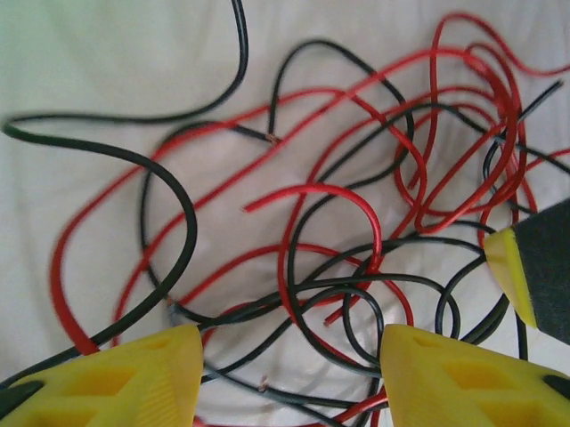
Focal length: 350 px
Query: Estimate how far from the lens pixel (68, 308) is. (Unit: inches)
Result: Close to 5.0 inches.
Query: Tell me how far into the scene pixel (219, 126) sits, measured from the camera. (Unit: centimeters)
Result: That's 15.3 centimeters.
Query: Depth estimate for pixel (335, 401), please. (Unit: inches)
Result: Depth: 5.9 inches.
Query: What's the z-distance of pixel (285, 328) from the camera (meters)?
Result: Approximately 0.149 meters.
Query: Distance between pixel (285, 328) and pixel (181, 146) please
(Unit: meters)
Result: About 0.090 meters.
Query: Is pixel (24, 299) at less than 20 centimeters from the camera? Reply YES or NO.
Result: YES.
